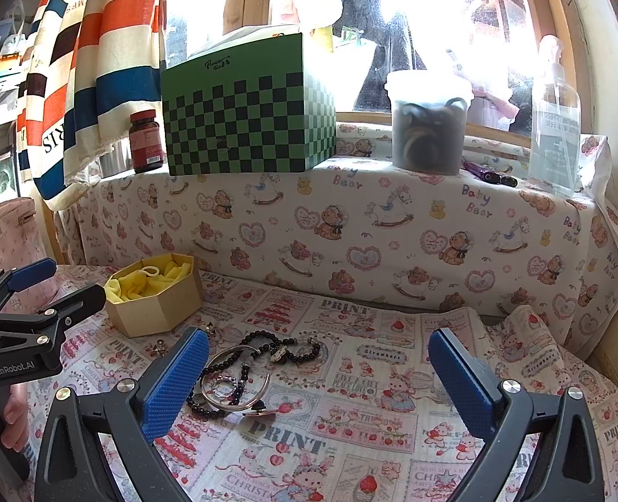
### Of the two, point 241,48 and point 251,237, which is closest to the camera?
Point 241,48.

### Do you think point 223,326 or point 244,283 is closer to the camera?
Point 223,326.

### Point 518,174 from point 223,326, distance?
Approximately 41.4 cm.

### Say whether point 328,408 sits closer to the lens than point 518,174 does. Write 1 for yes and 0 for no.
1

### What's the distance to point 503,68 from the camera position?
Approximately 28.0 cm.

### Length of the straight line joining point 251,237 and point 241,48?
Approximately 21.4 cm.

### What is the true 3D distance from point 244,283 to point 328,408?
Approximately 20.6 cm.

